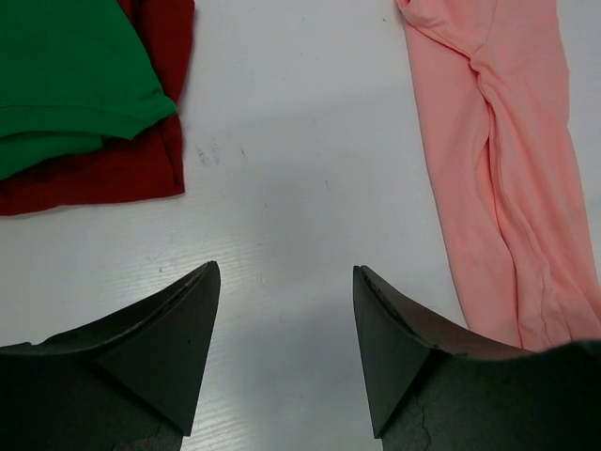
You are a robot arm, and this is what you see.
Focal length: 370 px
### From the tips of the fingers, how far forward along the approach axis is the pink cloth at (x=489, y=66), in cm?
31.4cm.

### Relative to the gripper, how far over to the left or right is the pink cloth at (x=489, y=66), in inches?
8.3in right.

